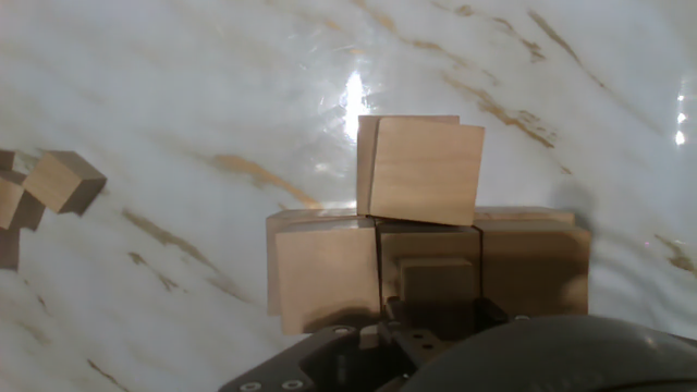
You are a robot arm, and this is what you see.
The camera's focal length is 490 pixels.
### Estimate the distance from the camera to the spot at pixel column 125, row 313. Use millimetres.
350 millimeters

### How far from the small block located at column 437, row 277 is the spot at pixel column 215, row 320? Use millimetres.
221 millimeters

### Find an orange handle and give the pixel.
There isn't an orange handle in this view.

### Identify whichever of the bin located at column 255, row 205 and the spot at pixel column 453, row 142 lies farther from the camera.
I don't see the bin anywhere in the frame.

